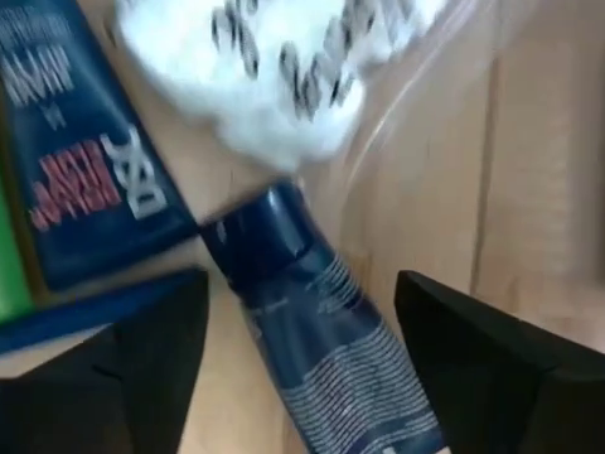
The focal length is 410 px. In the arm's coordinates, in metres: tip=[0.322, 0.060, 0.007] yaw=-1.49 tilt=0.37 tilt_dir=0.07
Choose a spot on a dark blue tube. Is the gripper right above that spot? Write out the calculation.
Dark blue tube: at (320, 314)
Spot straight below the gripper: (312, 295)
Error right in the picture: about 0.002 m
Error up in the picture: about -0.003 m
Picture right, in the arm's axes = (cos(yaw), sin(yaw)) = (cos(-1.49), sin(-1.49)) = (0.081, -0.997)
Picture up, in the arm's axes = (-sin(yaw), cos(yaw)) = (0.997, 0.081)
Move = error right * picture right + error up * picture up = 0.002 * (0.081, -0.997) + (-0.003) * (0.997, 0.081) = (-0.003, -0.002) m
Goal = tip + move = (0.322, 0.060) + (-0.003, -0.002) = (0.319, 0.058) m
Length of the move = sqrt((-0.003)^2 + (-0.002)^2) = 0.004 m
Lined up (within 0.02 m)? 0.004 < 0.02, so yes
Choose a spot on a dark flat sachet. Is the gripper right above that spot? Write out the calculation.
Dark flat sachet: at (78, 139)
Spot straight below the gripper: (312, 295)
Error right in the picture: about -0.060 m
Error up in the picture: about 0.040 m
Picture right, in the arm's axes = (cos(yaw), sin(yaw)) = (cos(-1.49), sin(-1.49)) = (0.081, -0.997)
Picture up, in the arm's axes = (-sin(yaw), cos(yaw)) = (0.997, 0.081)
Move = error right * picture right + error up * picture up = -0.060 * (0.081, -0.997) + 0.040 * (0.997, 0.081) = (0.035, 0.063) m
Goal = tip + move = (0.322, 0.060) + (0.035, 0.063) = (0.357, 0.123) m
Length of the move = sqrt(0.035^2 + 0.063^2) = 0.072 m
Lined up (within 0.02 m)? 0.072 >= 0.02, so no
